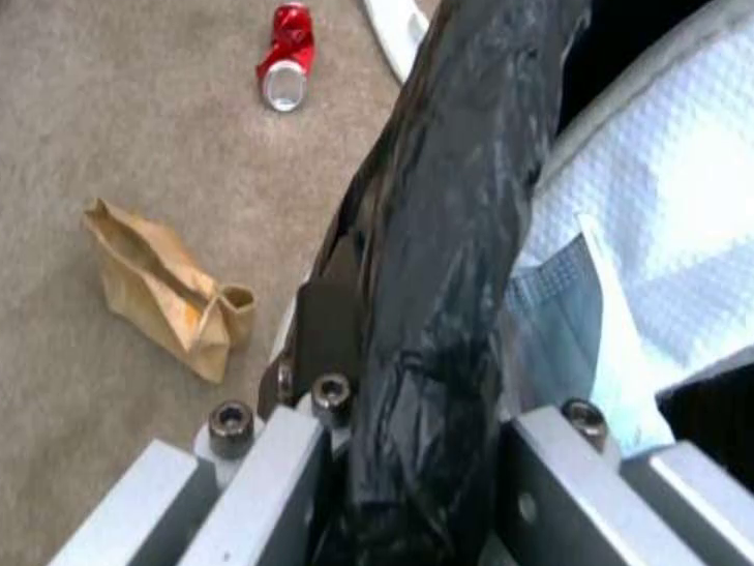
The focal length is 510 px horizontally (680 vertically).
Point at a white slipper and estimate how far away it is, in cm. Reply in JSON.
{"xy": [397, 20], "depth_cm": 70.5}
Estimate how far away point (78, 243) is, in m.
0.522
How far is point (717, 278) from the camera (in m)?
0.150
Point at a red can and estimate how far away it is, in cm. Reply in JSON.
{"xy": [283, 71], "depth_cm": 61.2}
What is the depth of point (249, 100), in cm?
64.1
